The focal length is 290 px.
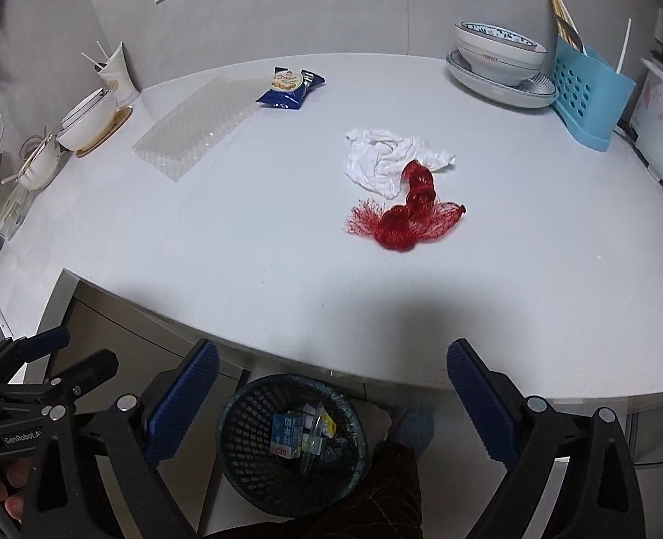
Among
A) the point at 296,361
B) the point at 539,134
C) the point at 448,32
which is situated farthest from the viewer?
the point at 448,32

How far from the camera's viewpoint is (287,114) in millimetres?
349

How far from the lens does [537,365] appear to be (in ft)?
0.529

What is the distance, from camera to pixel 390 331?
0.632ft

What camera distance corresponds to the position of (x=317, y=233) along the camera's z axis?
9.46 inches

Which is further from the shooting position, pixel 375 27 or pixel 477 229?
pixel 375 27

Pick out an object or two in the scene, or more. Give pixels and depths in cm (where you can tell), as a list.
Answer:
- blue snack packet (289, 85): 35.1 cm
- white countertop (254, 258): 23.6 cm
- crumpled white tissue (383, 160): 25.7 cm
- red mesh net (406, 223)
- blue utensil holder (593, 99)
- plate (492, 89): 29.1 cm

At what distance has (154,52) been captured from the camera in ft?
1.601

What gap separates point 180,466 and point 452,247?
897 mm

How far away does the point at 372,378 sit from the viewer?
179 mm

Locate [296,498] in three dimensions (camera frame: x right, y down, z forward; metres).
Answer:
(-0.069, 0.445, 0.428)

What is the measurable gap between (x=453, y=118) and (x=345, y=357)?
0.311 meters

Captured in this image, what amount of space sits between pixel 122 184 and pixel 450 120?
1.540 ft

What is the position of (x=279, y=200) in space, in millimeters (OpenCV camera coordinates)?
(-49, -65, 266)

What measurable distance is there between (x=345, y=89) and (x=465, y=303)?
347mm

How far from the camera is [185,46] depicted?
1.557ft

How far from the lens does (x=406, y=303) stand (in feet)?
0.659

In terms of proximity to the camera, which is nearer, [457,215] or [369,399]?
[457,215]
